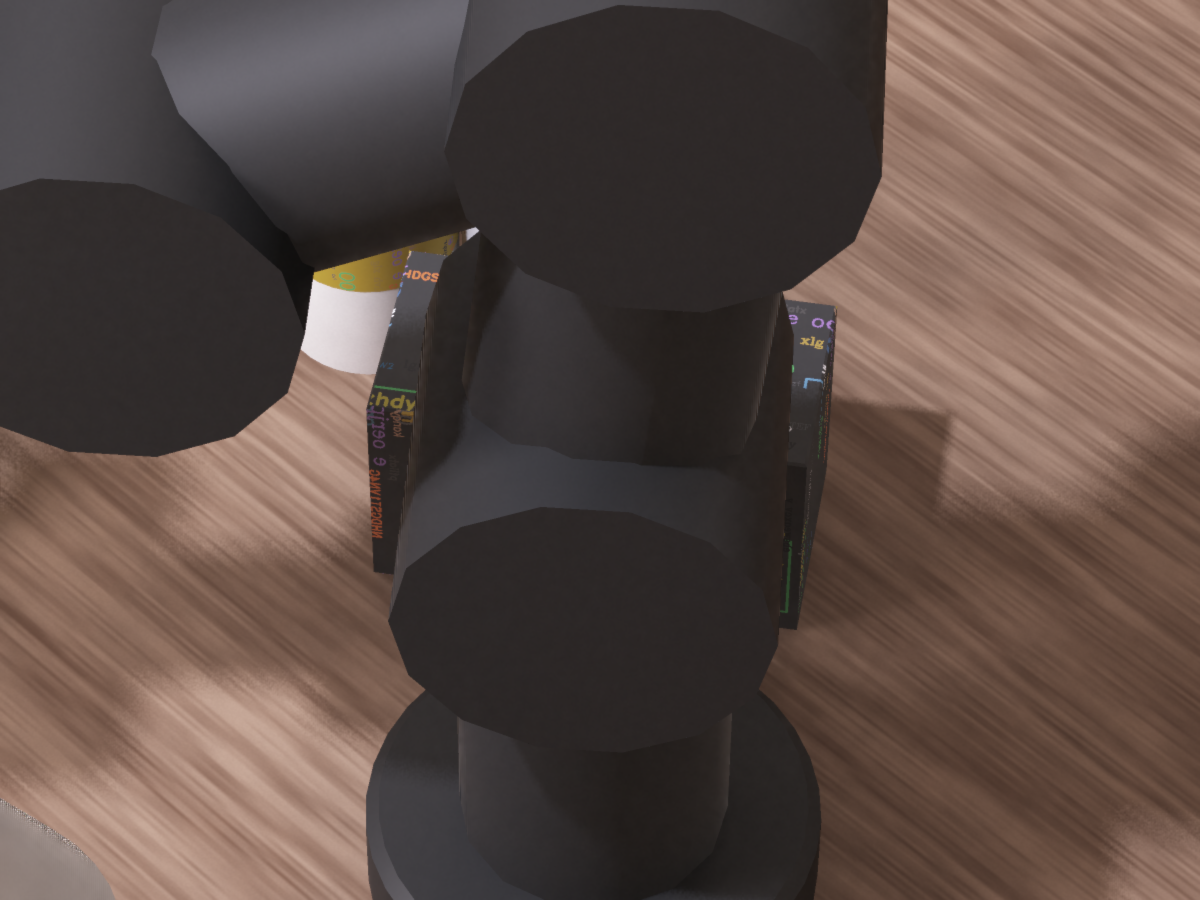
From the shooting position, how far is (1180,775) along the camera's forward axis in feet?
4.762

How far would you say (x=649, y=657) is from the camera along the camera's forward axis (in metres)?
1.257

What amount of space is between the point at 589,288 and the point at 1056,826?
14.07 inches

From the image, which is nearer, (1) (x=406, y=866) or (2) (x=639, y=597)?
(2) (x=639, y=597)

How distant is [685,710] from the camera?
1.273 meters

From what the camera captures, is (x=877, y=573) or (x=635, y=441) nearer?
(x=635, y=441)

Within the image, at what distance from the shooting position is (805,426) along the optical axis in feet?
4.719

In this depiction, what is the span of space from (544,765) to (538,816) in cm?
2.5

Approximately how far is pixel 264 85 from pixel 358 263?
0.361m

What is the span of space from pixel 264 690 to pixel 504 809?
0.144 metres

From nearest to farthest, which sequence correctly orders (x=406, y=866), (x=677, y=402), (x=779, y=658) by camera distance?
(x=677, y=402) → (x=406, y=866) → (x=779, y=658)

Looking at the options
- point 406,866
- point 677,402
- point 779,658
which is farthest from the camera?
point 779,658

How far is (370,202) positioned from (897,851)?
0.357 meters

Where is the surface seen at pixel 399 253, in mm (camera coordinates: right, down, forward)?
(-65, -64, 1519)

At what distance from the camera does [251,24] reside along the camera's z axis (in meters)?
1.166

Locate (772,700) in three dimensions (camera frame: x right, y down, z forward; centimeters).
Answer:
(5.4, 7.9, 147.0)

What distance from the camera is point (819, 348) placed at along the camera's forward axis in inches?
57.48

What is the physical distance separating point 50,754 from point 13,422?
256 mm

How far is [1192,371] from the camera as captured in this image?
156.3cm

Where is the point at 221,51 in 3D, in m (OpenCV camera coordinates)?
(-0.095, -0.100, 1.169)

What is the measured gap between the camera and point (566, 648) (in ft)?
4.122

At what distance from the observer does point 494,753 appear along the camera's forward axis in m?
1.338
